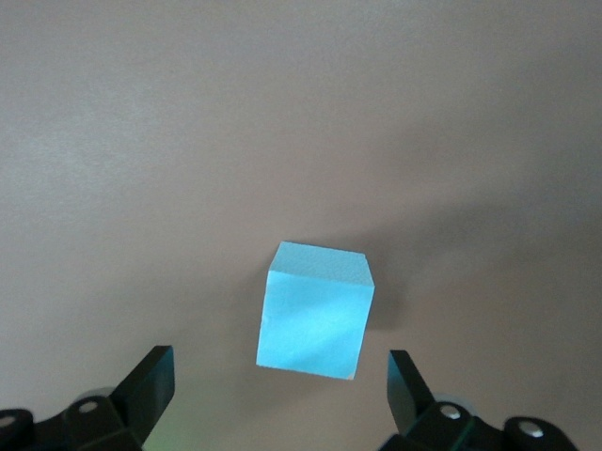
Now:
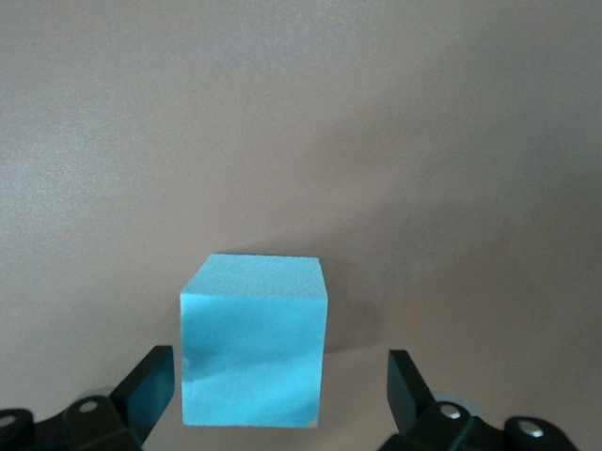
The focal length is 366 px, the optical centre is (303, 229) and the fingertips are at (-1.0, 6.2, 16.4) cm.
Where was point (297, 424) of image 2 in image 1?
[339, 375]
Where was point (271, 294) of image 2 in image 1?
[333, 279]
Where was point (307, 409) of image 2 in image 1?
[347, 366]
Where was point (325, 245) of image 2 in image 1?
[373, 243]
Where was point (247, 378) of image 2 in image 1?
[307, 337]
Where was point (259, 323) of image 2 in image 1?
[321, 298]
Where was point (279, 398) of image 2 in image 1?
[328, 355]
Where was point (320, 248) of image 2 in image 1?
[368, 245]
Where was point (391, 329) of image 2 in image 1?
[420, 318]
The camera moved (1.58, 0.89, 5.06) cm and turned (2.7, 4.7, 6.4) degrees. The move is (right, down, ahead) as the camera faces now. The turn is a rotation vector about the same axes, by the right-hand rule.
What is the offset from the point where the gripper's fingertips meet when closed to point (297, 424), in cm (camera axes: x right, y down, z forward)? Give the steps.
Same point in image 1: (339, 375)
Lens distortion: small
Without the rotation = (339, 375) rotated by (-2.7, -4.7, -6.4) degrees = (327, 391)
Disparity in y = 391 - 424 = -33 px
Pixels from centre = 391 - 229 = 162 px
Depth = (focal length * move down - pixels from centre * move ahead) / disparity = (366 * 0.89 - 162 * 5.06) / (-33) = (325.74 - 819.72) / (-33) = -493.98 / (-33) = 15.0 cm
Right of the camera = (x - centre x) * depth / focal length = (297 - 303) * 15.0 / 366 = -0.2 cm
Down from the camera = (y - centre y) * depth / focal length = (424 - 229) * 15.0 / 366 = 8.0 cm
From the fingertips = (right, down, depth) - fingertips = (-0.2, 8.0, 15.0) - (-1.0, 6.2, 16.4) = (0.8, 1.8, -1.4) cm
Between the fingers? maybe
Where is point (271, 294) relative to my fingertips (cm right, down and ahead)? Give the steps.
Same point in image 1: (333, 279)
Lens distortion: small
Without the rotation = (333, 279) rotated by (-2.7, -4.7, -6.4) degrees = (309, 294)
Disparity in x = 309 - 271 = 38 px
Pixels from centre = 309 - 303 = 6 px
Depth = (focal length * move right - pixels from centre * move ahead) / disparity = (366 * 1.58 - 6 * 5.06) / 38 = (578.28 - 30.36) / 38 = 547.92 / 38 = 14.4 cm
Right of the camera = (x - centre x) * depth / focal length = (271 - 303) * 14.4 / 366 = -1.3 cm
Down from the camera = (y - centre y) * depth / focal length = (294 - 229) * 14.4 / 366 = 2.6 cm
From the fingertips = (right, down, depth) - fingertips = (-1.3, 2.6, 14.4) - (-1.0, 6.2, 16.4) = (-0.3, -3.6, -2.0) cm
Between the fingers? no
